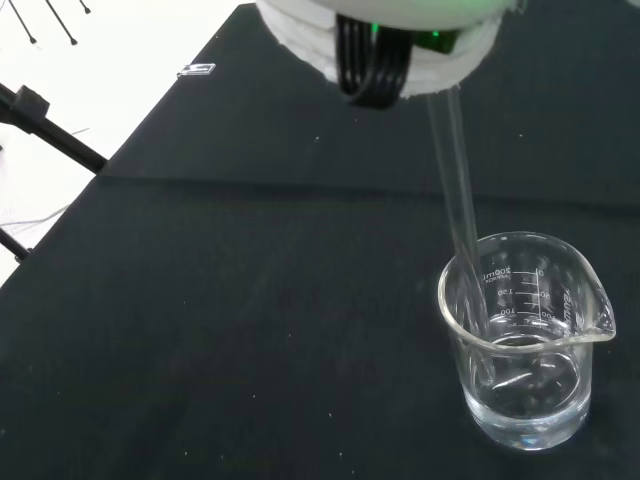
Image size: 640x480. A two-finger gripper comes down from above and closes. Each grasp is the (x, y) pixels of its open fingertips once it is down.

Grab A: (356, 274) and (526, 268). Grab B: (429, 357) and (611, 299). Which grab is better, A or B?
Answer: B

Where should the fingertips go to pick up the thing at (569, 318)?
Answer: [[427, 328], [628, 321]]

